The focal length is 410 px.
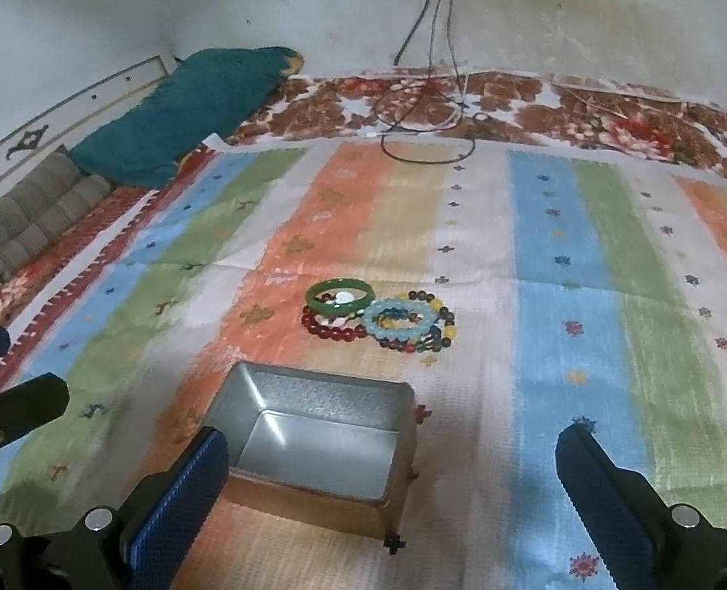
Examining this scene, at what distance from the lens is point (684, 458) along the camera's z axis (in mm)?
245

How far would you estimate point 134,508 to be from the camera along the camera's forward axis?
71 mm

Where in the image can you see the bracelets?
(381, 318)

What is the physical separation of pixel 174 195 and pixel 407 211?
46.2 centimetres

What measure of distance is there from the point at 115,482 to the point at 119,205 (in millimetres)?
651

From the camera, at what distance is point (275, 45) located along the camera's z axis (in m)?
1.058

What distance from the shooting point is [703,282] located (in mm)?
399

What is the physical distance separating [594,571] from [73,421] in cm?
49.0

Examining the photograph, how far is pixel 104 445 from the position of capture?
321mm

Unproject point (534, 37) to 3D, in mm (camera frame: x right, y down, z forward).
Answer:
(414, -664, 838)

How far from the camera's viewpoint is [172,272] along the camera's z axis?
0.527 meters

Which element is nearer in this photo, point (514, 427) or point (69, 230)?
point (514, 427)

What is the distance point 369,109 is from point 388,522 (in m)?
0.875

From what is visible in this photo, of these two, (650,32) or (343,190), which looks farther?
(650,32)

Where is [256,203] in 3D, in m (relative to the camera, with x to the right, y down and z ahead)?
(-0.174, -0.149, 0.643)

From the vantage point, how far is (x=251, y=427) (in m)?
0.323

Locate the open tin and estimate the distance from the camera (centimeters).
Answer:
(320, 446), 31.0 centimeters

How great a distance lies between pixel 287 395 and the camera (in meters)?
0.317

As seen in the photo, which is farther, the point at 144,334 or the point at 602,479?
the point at 144,334
